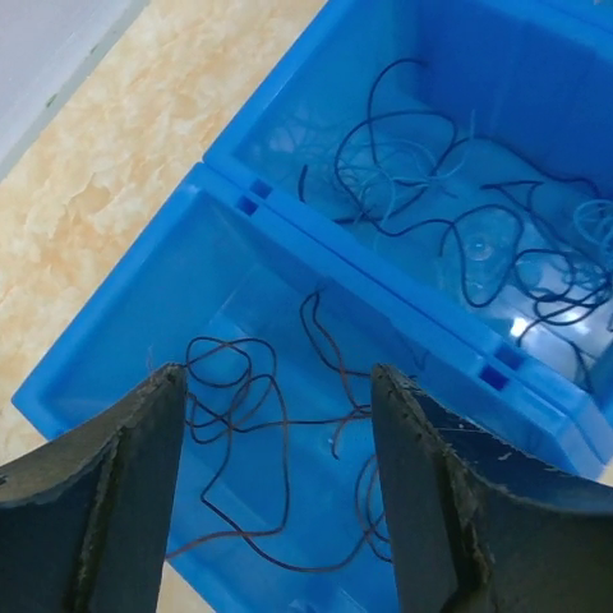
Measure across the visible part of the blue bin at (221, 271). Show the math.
Physical size ≈ 14.8 cm
Edge pixels: (189, 581), (407, 305)
Size in pixels = √((407 − 189)² + (581 − 305)²) = 352 px
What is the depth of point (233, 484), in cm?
34.1
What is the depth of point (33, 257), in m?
0.419
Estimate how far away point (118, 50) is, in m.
0.447
